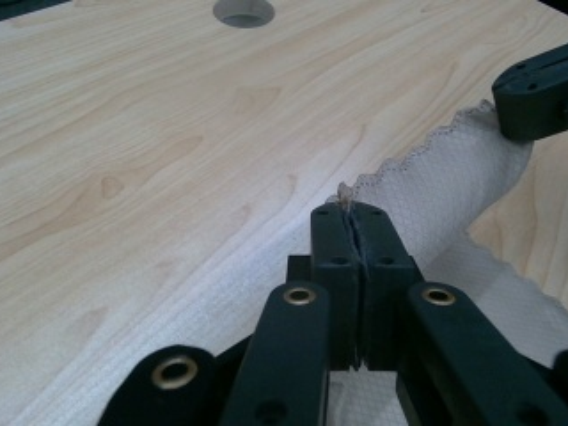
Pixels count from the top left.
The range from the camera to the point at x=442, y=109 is 263mm.
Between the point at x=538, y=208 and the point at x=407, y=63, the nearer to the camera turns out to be the point at x=538, y=208.
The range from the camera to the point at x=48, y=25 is 287mm.
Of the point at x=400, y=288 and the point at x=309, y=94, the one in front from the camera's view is the point at x=400, y=288.
